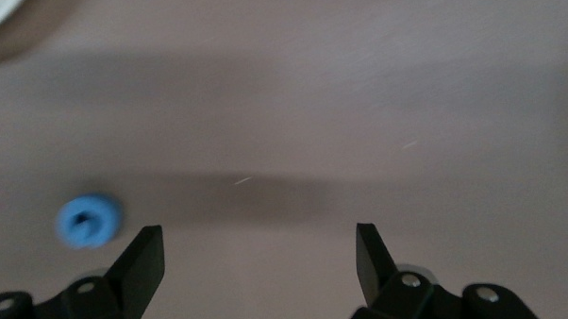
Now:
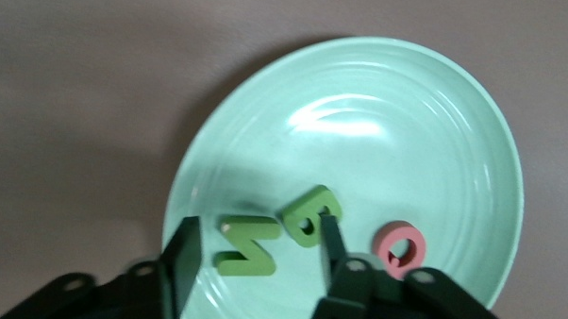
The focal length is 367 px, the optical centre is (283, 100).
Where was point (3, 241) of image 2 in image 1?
[505, 166]
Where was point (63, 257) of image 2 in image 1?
[543, 171]
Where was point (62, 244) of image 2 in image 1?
[541, 162]
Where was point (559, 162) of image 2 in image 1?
out of view
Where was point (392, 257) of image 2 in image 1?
out of view
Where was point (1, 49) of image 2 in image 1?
[484, 32]
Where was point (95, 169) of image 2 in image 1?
[554, 103]
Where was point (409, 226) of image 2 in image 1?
out of view
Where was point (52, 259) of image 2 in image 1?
[536, 174]
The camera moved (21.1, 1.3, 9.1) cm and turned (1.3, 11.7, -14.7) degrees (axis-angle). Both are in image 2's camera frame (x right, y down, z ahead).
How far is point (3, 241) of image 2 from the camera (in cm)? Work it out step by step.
In image 1: (505, 166)
Lens distortion: small
Without the rotation = (505, 166) rotated by (-1.3, -11.7, 14.7) degrees = (392, 209)
Disparity in x = 392 - 3 = 389 px
Pixels from centre = 392 - 283 = 109 px
Depth = (focal length · move right - pixels from centre · move ahead) / disparity = (367 · 21.1 - 109 · 9.1) / 389 = (7743.7 - 991.9) / 389 = 6751.8 / 389 = 17.4 cm
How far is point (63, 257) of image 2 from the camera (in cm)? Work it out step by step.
In image 1: (543, 171)
Lens distortion: small
Without the rotation = (543, 171) rotated by (-1.3, -11.7, 14.7) degrees = (422, 220)
Disparity in x = 422 - 63 = 359 px
Pixels from centre = 422 - 283 = 139 px
Depth = (focal length · move right - pixels from centre · move ahead) / disparity = (367 · 21.1 - 139 · 9.1) / 359 = (7743.7 - 1264.9) / 359 = 6478.8 / 359 = 18.0 cm
